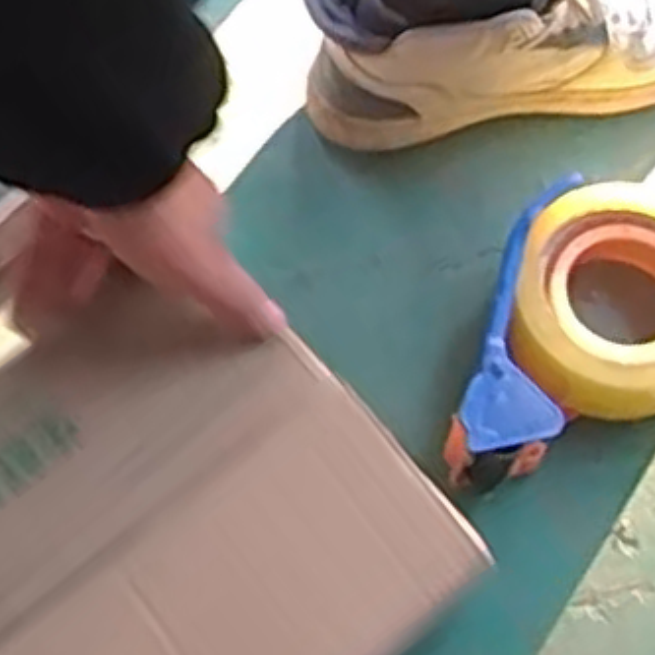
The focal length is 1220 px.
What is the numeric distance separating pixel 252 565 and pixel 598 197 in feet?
0.826

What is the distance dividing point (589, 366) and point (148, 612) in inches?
8.86

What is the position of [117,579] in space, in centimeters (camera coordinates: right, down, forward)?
(-8.0, 9.5, 46.6)

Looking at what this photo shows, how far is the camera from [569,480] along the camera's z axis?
583 mm

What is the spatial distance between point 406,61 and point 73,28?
25.7cm

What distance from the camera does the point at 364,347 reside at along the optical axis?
62.7 centimetres

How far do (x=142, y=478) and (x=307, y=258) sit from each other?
0.199m

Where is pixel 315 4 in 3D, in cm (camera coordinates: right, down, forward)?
(-0.6, -15.4, 57.1)

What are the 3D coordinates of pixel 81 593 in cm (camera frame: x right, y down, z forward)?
(-9.3, 10.0, 46.4)

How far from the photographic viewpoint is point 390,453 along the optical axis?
48.1 centimetres

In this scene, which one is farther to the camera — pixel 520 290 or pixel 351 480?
pixel 520 290

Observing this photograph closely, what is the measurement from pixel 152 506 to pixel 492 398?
156 mm

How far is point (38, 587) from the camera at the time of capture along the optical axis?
0.466m

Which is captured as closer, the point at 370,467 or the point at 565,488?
the point at 370,467

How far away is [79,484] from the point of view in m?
0.482

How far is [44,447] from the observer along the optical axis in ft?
1.606

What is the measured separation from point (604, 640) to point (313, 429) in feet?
0.591

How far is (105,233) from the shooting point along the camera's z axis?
1.439 ft

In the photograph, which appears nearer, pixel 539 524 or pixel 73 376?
pixel 73 376

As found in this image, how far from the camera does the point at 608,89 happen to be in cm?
63.4

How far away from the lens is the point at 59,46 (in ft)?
1.177
